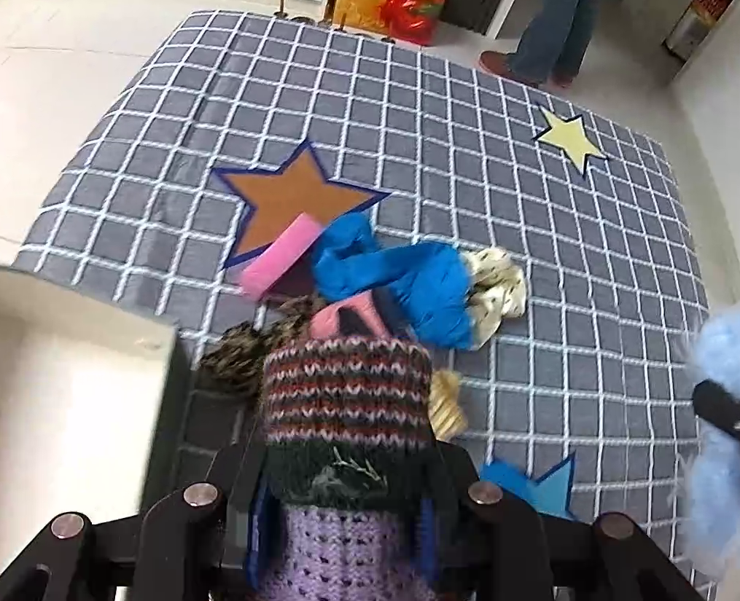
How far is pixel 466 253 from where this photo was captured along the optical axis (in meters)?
0.35

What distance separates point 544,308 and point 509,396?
97 millimetres

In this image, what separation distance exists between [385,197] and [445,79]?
22.8 centimetres

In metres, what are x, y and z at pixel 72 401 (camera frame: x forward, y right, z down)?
(0.265, -0.212, 0.073)

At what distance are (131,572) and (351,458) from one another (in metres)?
0.05

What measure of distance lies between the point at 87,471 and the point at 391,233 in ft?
1.03

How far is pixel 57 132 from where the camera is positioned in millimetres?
966

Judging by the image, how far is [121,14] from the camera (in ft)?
3.98

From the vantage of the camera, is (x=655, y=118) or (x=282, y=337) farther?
(x=655, y=118)

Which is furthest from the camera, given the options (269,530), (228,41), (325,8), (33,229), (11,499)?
(325,8)

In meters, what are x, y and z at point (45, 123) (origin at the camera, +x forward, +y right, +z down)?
(0.970, -0.927, -0.515)

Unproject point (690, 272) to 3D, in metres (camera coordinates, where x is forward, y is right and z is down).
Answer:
(0.482, 0.425, -0.035)

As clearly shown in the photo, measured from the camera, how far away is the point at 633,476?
0.35 metres

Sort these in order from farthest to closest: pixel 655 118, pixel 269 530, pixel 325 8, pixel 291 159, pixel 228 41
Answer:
pixel 655 118, pixel 325 8, pixel 228 41, pixel 291 159, pixel 269 530

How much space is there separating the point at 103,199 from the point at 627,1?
148.70 inches

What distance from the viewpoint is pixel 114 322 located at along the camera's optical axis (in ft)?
0.82

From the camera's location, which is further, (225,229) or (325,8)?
(325,8)

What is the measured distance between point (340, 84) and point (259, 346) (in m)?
0.32

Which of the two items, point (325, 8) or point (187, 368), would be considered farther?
point (325, 8)

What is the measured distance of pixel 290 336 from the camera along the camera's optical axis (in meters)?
0.31

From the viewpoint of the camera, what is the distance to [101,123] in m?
0.37

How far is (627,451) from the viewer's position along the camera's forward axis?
1.188 ft

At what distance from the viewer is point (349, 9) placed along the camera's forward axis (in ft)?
4.41
